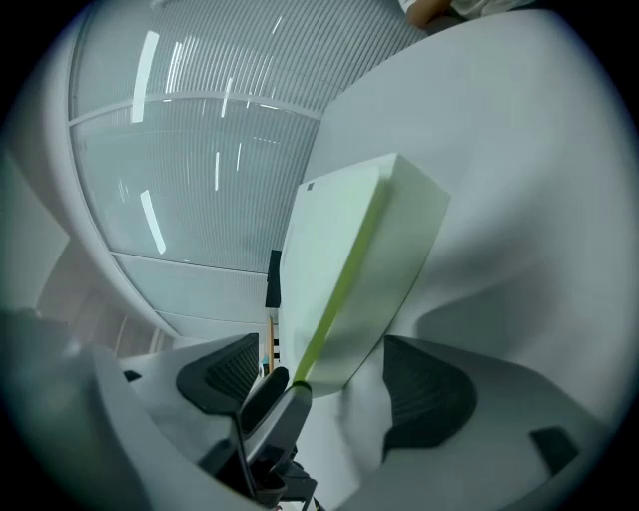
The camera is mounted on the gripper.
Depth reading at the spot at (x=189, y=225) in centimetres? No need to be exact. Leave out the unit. 72
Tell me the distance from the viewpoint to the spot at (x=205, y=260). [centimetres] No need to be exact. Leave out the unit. 92
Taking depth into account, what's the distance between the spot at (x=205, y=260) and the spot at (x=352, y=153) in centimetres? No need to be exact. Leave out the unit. 113
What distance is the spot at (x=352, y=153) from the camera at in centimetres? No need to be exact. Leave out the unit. 22
